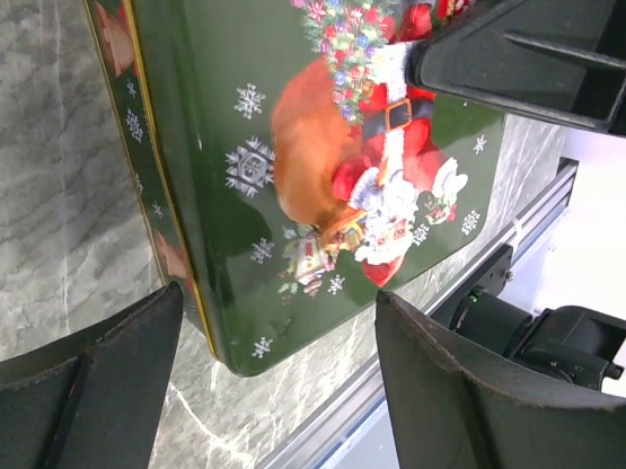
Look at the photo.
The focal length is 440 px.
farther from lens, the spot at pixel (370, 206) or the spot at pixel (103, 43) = The spot at pixel (370, 206).
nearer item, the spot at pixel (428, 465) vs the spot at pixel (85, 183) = The spot at pixel (428, 465).
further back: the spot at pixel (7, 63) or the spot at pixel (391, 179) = The spot at pixel (391, 179).
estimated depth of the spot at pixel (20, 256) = 15.0 cm.
